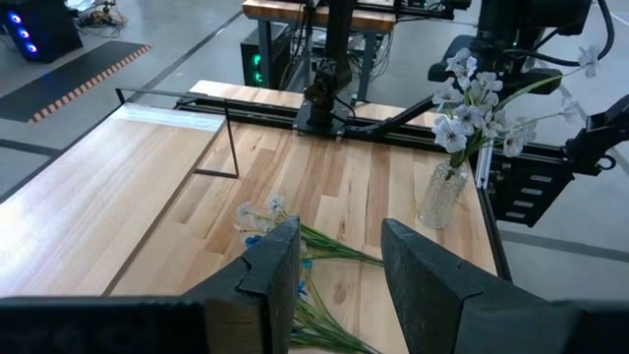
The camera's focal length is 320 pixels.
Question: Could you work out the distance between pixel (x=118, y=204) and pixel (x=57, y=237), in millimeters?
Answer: 70

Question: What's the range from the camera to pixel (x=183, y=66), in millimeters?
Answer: 2943

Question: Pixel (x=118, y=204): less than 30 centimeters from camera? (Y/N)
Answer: N

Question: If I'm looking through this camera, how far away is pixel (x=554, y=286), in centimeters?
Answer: 143

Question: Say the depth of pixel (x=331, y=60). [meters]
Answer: 0.68

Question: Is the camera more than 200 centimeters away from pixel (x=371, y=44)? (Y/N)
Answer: N

